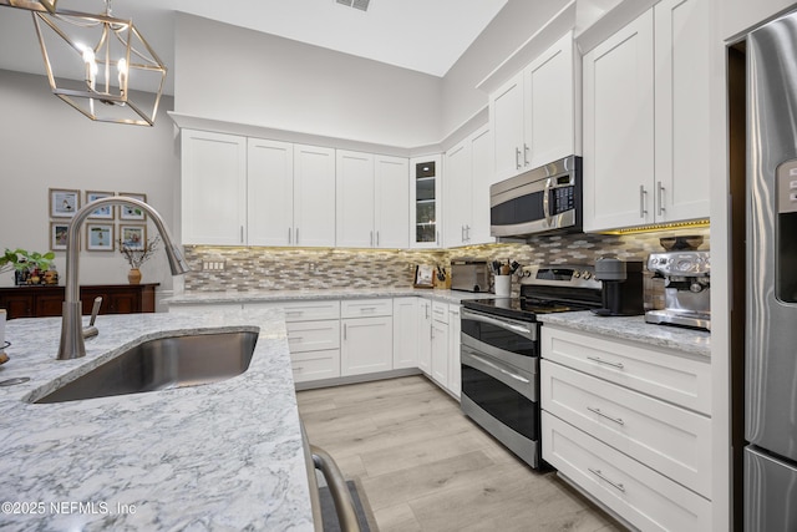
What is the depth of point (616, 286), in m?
1.905
